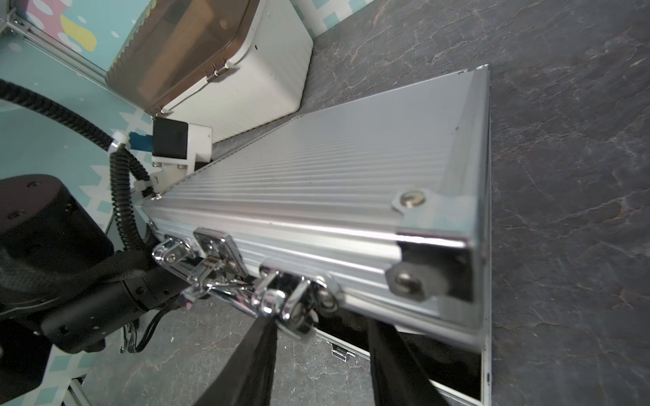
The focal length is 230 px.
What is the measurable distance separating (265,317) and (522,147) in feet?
0.796

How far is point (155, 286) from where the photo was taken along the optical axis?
190 mm

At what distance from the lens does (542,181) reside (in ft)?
0.596

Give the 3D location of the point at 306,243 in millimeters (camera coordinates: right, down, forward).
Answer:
(-4, 13, 68)

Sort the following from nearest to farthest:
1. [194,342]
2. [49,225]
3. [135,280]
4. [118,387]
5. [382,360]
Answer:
1. [382,360]
2. [49,225]
3. [135,280]
4. [194,342]
5. [118,387]

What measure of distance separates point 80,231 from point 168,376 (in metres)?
0.327

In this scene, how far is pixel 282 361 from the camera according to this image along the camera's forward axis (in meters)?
0.254

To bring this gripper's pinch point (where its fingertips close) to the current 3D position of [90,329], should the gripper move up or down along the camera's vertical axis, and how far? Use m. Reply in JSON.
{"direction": "down", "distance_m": 0.044}

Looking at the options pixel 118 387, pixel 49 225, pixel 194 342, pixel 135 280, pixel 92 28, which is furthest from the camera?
pixel 92 28

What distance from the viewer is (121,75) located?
38.9cm

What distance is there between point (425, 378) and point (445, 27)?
365 millimetres

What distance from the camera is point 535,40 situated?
0.224 m

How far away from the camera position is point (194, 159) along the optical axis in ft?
0.668

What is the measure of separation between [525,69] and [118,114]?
96.3 centimetres

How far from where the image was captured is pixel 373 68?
1.123 feet

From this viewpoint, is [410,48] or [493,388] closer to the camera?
[493,388]

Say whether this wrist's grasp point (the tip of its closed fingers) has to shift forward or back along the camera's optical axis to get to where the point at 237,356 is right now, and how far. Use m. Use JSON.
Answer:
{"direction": "back", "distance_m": 0.026}

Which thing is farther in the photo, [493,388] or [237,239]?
[493,388]

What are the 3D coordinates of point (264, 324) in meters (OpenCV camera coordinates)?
(-0.019, 0.042, 0.081)

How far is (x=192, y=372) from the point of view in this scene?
13.04 inches

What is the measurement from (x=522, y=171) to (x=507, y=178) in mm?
12

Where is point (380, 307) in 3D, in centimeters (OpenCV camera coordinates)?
(1.7, 2.9, 6.5)

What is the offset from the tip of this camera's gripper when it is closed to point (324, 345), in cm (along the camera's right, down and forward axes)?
(0.5, 9.2, 13.9)

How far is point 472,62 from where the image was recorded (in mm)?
253

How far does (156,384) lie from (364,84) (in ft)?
1.811

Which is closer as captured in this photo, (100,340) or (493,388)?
(493,388)

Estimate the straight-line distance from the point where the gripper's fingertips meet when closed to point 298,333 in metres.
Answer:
0.025
